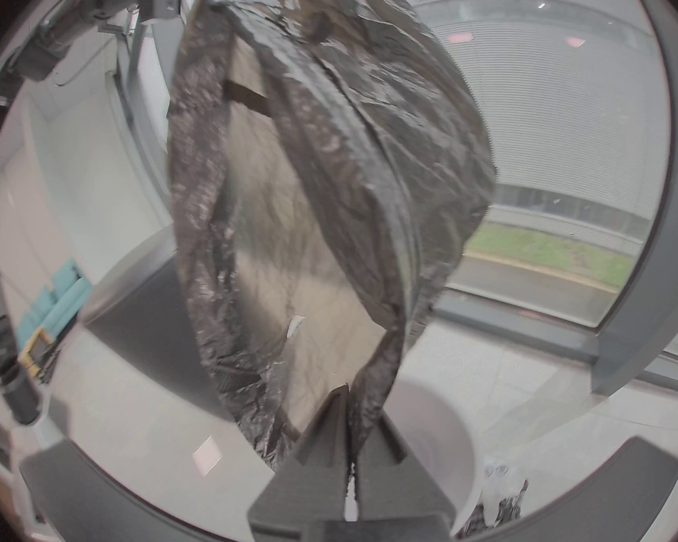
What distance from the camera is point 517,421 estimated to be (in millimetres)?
284

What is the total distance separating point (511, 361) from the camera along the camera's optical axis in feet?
1.277

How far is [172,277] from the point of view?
0.248 metres

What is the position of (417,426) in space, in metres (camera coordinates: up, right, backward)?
(-0.331, 0.166, -0.359)

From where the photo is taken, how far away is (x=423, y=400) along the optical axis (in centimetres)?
40.1

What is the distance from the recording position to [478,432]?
11.99 inches

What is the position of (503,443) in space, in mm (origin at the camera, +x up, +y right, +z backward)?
(-349, 330, -264)

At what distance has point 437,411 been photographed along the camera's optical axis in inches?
14.60

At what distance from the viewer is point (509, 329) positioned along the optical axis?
41.4 cm

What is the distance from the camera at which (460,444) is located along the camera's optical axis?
299 mm

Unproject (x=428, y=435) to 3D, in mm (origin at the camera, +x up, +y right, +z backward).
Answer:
(-343, 185, -336)

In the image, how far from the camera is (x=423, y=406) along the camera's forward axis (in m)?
0.388
